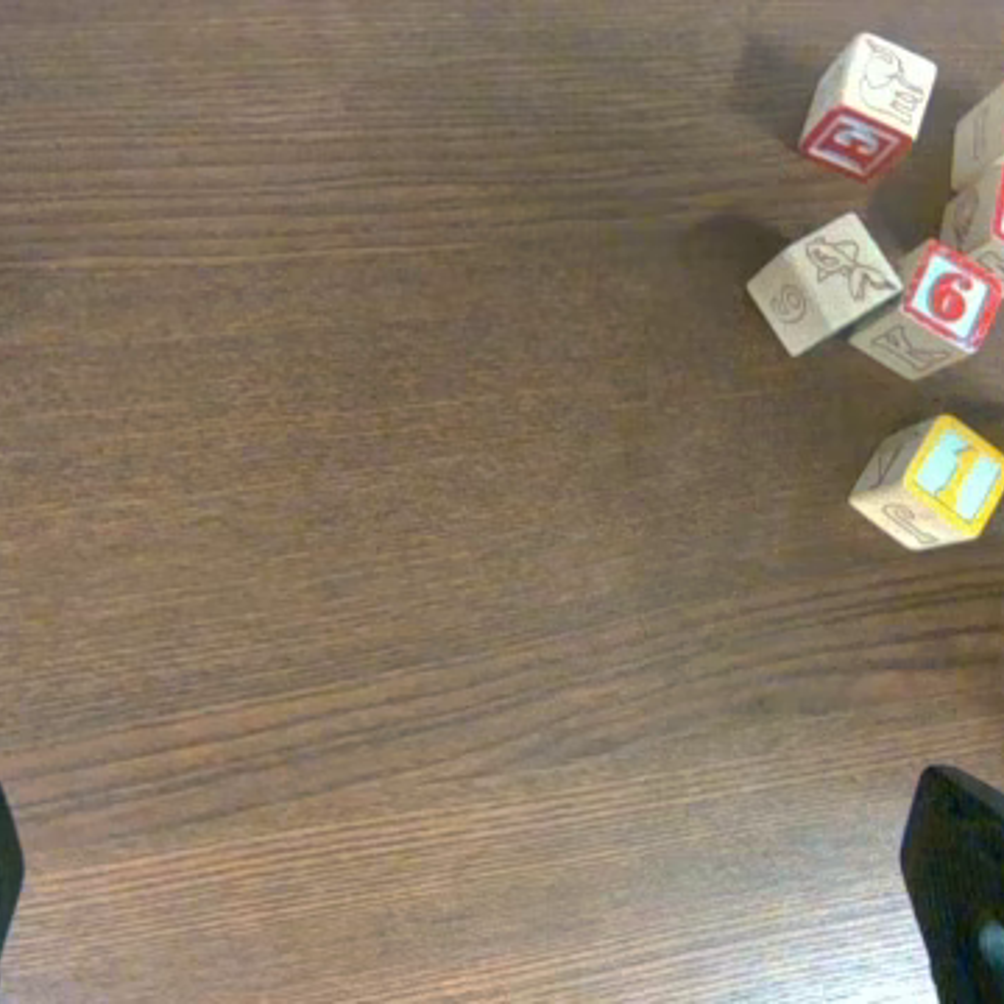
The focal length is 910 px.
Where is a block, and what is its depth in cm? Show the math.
Location: (871, 96)
Endpoints: (817, 86), (916, 130)
Size in pixels = sqrt((916 - 817)^2 + (130 - 86)^2) = 108 px
Real size ≈ 3.7 cm
Distance from the camera = focal length * real size / size in pixels = 910 * 3.7 / 108 = 31.2 cm
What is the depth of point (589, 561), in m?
0.29
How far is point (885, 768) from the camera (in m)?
0.29
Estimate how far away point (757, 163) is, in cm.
32.9
